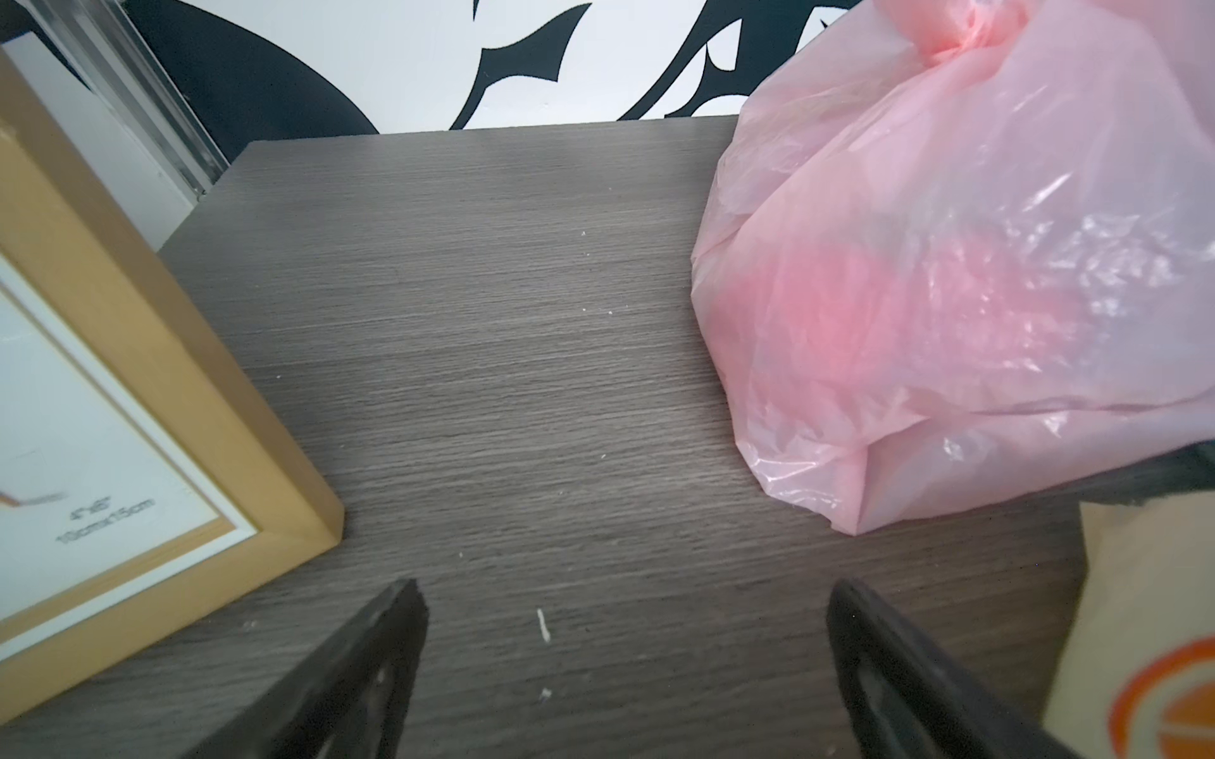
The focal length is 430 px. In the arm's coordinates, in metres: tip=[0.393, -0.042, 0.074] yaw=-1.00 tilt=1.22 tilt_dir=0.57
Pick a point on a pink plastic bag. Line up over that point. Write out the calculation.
Pink plastic bag: at (955, 251)
Spot straight below the gripper: (615, 663)
Error right in the image ≈ 0.086 m
Error up in the image ≈ 0.065 m
Image right, in the arm's axes = (cos(yaw), sin(yaw)) = (cos(-1.00), sin(-1.00)) = (0.540, -0.841)
Image up, in the arm's axes = (-sin(yaw), cos(yaw)) = (0.841, 0.540)
Move = error right × image right + error up × image up = 0.086 × (0.540, -0.841) + 0.065 × (0.841, 0.540) = (0.101, -0.037) m
Goal = tip + move = (0.393, -0.042) + (0.101, -0.037) = (0.494, -0.079) m
Length of the move = √(0.101² + (-0.037)²) = 0.108 m
Lined up to begin with (within 0.02 m)? 0.108 ≥ 0.02, so no
